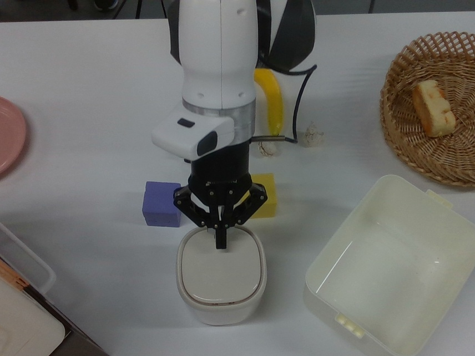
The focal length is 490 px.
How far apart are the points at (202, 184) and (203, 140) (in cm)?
10.9
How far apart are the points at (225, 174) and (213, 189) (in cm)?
4.5
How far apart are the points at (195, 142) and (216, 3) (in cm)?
14.2
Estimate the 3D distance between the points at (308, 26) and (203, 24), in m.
0.156
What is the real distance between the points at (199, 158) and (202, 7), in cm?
17.7
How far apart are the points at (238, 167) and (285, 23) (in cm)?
18.1
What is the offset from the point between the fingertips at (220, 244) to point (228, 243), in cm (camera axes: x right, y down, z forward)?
1.2, -0.2, -0.9
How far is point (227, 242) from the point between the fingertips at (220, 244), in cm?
1.6
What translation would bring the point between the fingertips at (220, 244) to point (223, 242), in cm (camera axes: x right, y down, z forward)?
0.6, -0.5, -1.6
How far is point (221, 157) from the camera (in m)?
0.590
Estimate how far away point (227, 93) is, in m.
0.542
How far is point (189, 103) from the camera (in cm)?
55.9
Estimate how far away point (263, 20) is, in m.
0.585
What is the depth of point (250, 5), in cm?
50.8
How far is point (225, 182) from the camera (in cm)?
61.0
